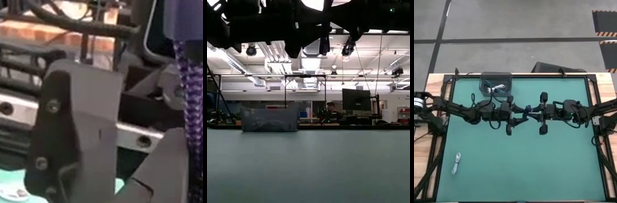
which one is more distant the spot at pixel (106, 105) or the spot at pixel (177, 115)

The spot at pixel (177, 115).

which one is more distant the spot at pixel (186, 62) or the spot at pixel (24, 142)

The spot at pixel (24, 142).

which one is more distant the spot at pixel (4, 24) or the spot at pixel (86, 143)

The spot at pixel (4, 24).

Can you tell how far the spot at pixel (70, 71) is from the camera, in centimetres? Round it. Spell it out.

Sixteen centimetres.

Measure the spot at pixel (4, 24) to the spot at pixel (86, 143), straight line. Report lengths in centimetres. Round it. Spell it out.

One hundred sixty-two centimetres.

